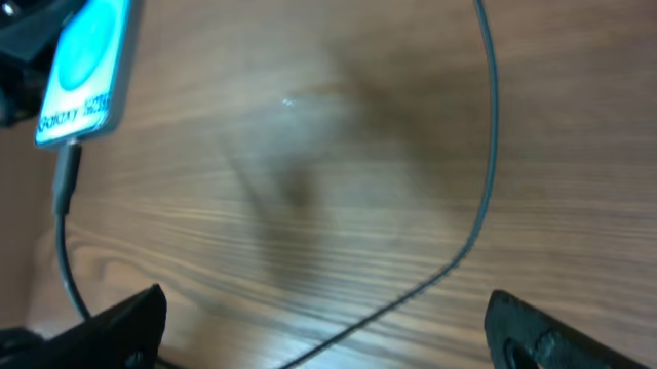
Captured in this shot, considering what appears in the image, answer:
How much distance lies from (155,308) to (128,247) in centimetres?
54.3

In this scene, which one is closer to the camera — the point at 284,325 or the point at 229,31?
the point at 284,325

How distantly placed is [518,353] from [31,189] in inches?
38.58

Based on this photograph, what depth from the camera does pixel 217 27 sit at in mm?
489

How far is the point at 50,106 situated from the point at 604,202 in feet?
1.20

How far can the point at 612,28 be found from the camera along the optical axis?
0.791ft

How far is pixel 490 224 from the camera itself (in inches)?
10.62

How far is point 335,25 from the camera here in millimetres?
374

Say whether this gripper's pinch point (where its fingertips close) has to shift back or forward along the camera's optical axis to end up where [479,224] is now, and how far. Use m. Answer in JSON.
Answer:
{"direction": "forward", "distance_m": 0.179}

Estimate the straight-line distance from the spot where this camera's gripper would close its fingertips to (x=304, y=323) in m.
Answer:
0.28

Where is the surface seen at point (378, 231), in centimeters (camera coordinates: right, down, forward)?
(5.1, 4.6, 32.0)

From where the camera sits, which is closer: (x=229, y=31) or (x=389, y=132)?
(x=389, y=132)

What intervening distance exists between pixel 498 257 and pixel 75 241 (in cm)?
74.7

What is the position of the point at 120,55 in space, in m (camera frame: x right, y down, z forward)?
(-0.108, -0.067, 0.174)

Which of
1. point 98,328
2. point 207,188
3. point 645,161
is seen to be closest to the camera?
point 98,328

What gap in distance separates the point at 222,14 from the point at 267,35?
110 mm

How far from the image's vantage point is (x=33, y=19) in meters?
0.18

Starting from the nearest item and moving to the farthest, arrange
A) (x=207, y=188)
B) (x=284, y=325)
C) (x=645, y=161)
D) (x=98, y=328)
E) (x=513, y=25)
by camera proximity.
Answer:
(x=98, y=328) → (x=645, y=161) → (x=513, y=25) → (x=284, y=325) → (x=207, y=188)

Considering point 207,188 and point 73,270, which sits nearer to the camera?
point 207,188

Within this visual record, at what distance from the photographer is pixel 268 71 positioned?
42.2cm

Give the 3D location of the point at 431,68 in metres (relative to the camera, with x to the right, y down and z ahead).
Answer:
(0.099, -0.108, 0.310)

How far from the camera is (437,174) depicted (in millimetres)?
296

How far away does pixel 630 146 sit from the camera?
0.750ft

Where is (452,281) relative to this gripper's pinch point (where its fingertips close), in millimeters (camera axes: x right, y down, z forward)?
(108, 48, 186)

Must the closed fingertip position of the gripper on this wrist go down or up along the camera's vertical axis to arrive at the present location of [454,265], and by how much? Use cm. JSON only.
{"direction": "down", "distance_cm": 3.5}

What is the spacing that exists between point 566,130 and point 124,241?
621mm

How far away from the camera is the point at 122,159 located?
0.59m
